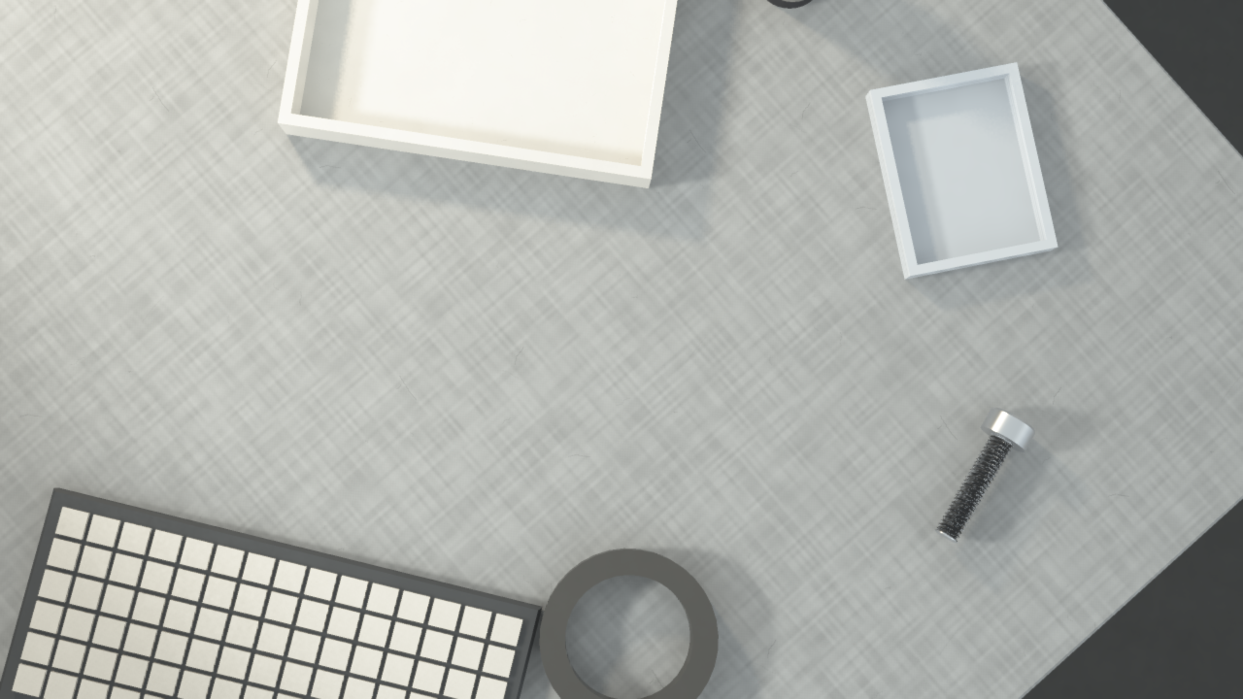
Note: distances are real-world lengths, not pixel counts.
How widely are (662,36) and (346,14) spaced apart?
0.199 m

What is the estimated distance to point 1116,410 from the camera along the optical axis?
1055mm

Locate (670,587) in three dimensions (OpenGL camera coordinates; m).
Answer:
(0.029, -0.142, -1.013)

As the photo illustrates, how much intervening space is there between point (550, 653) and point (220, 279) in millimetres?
305

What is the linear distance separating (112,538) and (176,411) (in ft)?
0.278

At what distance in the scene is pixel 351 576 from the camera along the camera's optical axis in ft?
3.337

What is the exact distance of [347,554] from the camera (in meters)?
1.032

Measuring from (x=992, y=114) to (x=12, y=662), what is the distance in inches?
26.88

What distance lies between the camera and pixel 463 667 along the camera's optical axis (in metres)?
1.015

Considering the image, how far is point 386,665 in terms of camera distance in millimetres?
1010

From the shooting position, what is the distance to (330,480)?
3.398ft

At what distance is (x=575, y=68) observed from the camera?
3.476ft

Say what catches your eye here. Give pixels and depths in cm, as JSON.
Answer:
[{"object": "tray", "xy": [960, 170], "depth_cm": 106.2}, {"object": "keyboard", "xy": [244, 618], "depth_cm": 101.0}]

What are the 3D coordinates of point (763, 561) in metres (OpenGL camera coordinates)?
(0.087, -0.130, -1.040)

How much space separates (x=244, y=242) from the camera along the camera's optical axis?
41.21 inches
